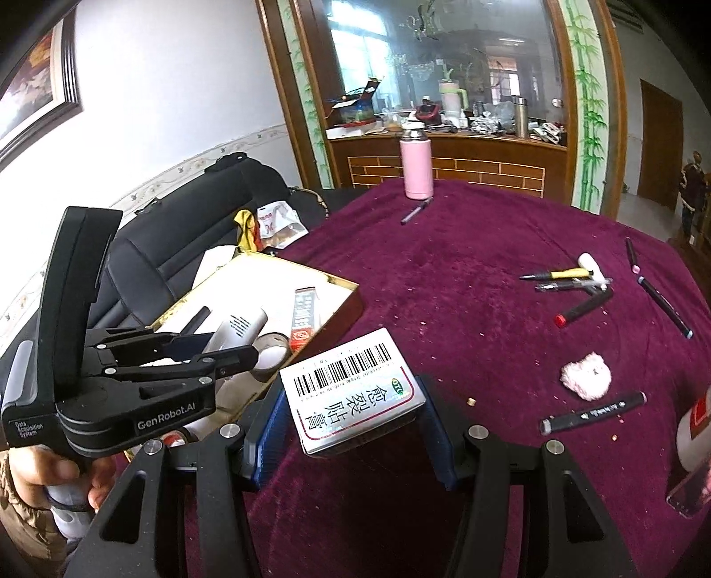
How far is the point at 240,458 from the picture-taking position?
6.7 centimetres

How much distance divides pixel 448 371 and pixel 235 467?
0.759ft

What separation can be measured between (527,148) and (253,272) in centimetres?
113.5

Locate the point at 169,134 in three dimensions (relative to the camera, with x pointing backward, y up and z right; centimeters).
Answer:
(-96.0, 89.8, -95.0)

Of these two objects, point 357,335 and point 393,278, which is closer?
point 357,335

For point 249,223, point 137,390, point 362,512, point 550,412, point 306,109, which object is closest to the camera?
point 137,390

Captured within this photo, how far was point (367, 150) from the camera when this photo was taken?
121.2 centimetres

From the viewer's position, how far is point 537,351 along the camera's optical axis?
244 millimetres

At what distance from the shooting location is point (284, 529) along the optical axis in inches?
6.35

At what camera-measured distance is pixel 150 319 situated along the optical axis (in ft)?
2.851

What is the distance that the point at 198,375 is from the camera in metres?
0.131

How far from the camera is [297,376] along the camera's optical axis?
9.9cm

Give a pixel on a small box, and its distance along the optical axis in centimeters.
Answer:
[350, 391], 9.4 centimeters

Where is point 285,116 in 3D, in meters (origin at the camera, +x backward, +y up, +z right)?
(-1.313, 1.147, -0.397)

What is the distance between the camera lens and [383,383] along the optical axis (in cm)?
9.5

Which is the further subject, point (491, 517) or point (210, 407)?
point (210, 407)

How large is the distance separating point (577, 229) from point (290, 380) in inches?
24.03

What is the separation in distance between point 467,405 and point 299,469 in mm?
160
